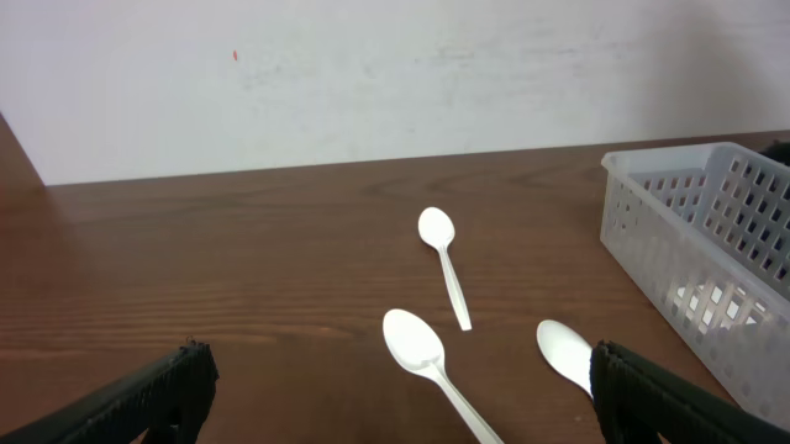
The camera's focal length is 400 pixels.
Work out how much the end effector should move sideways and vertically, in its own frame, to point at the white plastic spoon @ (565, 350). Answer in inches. Right: 4.8 in; down: 5.4 in.
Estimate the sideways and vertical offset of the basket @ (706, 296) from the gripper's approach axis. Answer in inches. Right: 8.0 in; down: 3.4 in.
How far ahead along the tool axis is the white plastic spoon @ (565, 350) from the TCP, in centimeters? About 14.7 cm.
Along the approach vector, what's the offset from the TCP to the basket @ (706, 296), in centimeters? About 14.3 cm.
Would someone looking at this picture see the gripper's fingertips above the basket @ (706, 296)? No.
